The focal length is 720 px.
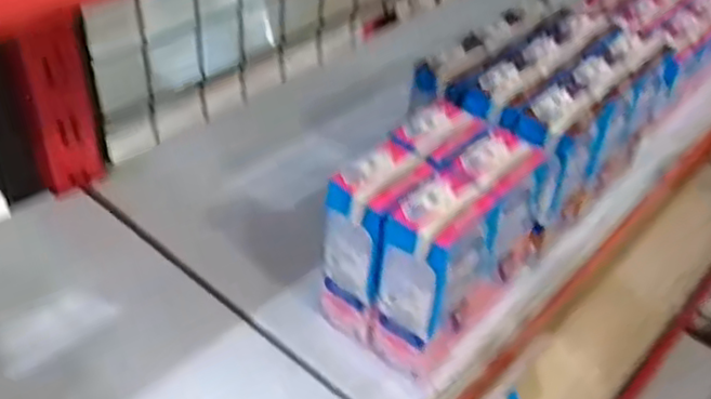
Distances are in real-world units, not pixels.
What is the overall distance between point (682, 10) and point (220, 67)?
15.77 inches

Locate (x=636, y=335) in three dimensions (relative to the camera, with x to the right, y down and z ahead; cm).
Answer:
(34.8, 16.8, 89.0)

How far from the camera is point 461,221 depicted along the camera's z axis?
358 mm

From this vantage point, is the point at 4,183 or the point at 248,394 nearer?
the point at 248,394

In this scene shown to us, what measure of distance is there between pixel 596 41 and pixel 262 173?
25.4cm

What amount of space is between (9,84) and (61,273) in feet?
0.410

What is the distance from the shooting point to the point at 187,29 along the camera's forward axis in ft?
1.895

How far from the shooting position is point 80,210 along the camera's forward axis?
0.501m

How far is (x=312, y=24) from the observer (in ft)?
2.239

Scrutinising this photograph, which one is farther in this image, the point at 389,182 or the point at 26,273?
the point at 26,273

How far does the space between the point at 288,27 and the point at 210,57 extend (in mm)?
90

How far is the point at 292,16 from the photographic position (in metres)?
0.659

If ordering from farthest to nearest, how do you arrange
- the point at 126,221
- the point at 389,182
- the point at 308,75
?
the point at 308,75 > the point at 126,221 > the point at 389,182

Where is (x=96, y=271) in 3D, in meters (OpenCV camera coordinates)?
(-0.163, 0.046, 0.452)

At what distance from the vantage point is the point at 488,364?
15.71 inches

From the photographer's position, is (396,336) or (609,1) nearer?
(396,336)

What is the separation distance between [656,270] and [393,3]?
46.3 cm

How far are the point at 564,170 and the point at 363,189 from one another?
14.3 centimetres

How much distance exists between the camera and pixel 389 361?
41.5cm

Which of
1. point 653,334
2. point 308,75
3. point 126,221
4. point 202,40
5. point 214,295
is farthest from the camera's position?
point 653,334

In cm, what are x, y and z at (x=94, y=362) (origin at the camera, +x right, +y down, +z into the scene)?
(-14.6, 9.1, 40.1)

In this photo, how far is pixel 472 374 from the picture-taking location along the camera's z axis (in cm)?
39.3

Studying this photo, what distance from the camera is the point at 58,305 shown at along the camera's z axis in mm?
431
